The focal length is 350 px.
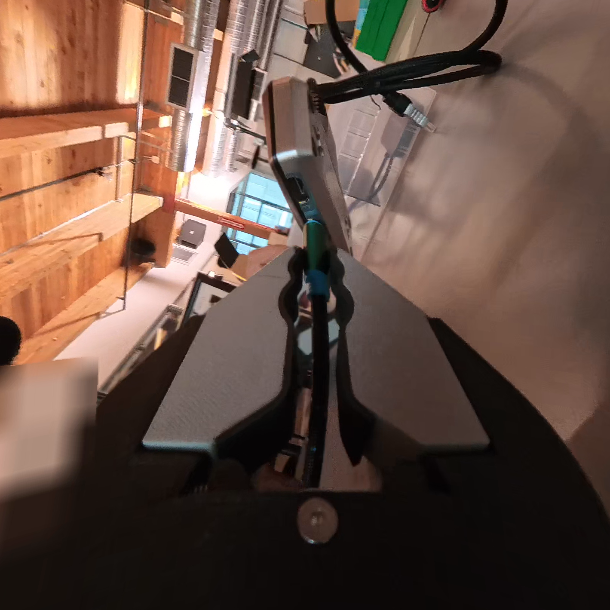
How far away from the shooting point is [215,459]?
0.212 ft

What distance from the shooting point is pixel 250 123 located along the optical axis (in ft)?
14.586

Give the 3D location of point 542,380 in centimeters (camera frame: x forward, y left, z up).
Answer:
(11.8, -8.1, -2.6)

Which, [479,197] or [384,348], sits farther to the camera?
[479,197]

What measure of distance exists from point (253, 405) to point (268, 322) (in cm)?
2.7

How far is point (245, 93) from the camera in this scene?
5.156 feet

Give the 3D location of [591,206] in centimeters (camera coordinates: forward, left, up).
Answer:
(11.6, -10.0, 3.4)

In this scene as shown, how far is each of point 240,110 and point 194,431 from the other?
1.835 meters

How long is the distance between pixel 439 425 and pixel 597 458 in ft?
0.197

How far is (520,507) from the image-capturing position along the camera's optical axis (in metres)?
0.056

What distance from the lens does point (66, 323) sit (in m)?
4.529

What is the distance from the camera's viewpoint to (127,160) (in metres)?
4.804

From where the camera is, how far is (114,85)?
13.198ft

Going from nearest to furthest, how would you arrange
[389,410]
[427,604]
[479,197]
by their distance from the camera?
[427,604], [389,410], [479,197]

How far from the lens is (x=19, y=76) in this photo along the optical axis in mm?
2852

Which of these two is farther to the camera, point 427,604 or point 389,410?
point 389,410

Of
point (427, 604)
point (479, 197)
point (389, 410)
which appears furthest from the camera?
point (479, 197)

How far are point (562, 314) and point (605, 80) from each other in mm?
94

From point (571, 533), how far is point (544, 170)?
147 millimetres

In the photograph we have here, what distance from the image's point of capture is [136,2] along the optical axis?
3269 millimetres

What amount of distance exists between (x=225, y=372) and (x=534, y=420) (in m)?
0.065

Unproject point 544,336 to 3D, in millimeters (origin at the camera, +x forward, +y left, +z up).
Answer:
(121, -85, -11)
